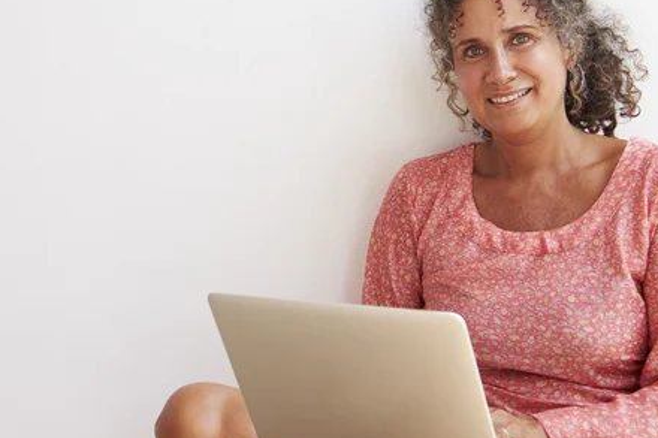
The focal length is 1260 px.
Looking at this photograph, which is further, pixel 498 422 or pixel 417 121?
pixel 417 121

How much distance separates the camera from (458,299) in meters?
1.87

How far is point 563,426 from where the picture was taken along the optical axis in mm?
1637

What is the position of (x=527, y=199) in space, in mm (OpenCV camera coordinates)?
(295, -29, 1884)

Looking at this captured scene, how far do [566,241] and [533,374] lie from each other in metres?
0.20

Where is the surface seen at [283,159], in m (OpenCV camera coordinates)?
(-0.08, -0.10, 2.09)

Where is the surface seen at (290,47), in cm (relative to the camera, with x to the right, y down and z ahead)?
(-6, -28, 205)

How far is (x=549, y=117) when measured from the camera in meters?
1.86

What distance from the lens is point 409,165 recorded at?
202 cm

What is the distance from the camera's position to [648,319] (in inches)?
69.7

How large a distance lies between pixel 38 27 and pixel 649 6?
98 centimetres

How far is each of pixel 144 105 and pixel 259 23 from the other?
23 centimetres

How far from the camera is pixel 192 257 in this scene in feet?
6.93

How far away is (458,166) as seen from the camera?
1.98 meters

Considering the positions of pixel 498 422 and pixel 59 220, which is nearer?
pixel 498 422

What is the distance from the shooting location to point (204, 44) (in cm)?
206

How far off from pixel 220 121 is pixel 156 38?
6.8 inches

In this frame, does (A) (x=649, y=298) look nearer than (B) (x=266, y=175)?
Yes

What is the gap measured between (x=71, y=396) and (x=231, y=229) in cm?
41

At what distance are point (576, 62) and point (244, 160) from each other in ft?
1.84

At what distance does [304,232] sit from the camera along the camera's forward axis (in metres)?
2.10
